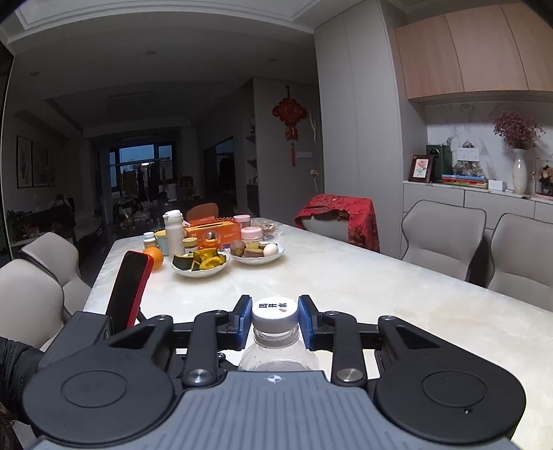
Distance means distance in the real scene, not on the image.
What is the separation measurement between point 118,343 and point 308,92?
387.1 cm

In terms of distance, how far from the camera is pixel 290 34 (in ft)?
5.72

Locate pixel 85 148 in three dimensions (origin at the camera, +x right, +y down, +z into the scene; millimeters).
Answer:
(-3874, -1860, 3987)

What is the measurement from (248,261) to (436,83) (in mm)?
1379

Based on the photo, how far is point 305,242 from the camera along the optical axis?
3.245 ft

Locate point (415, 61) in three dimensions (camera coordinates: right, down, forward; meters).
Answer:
(0.822, -1.049, 1.080)

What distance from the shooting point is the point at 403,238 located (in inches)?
46.53

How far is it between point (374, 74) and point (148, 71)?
2544 mm

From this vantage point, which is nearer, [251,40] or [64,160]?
[251,40]

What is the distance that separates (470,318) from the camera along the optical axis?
38.6 centimetres

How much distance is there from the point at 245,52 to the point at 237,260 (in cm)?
238.9

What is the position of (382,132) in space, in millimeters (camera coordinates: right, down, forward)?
(625, -628, 1329)

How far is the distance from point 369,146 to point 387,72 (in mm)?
493

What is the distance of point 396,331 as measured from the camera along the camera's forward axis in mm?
81

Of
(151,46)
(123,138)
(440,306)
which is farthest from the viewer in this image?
(123,138)

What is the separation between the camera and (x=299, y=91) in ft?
10.54

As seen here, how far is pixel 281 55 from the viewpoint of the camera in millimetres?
2169

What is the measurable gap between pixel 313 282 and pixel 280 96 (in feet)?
10.80

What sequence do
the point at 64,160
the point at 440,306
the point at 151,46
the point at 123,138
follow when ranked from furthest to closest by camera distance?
1. the point at 123,138
2. the point at 64,160
3. the point at 151,46
4. the point at 440,306

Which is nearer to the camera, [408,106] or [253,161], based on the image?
[408,106]

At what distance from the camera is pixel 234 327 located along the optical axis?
0.323ft

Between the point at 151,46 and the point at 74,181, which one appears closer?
the point at 151,46

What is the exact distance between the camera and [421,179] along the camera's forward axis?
129.7 cm
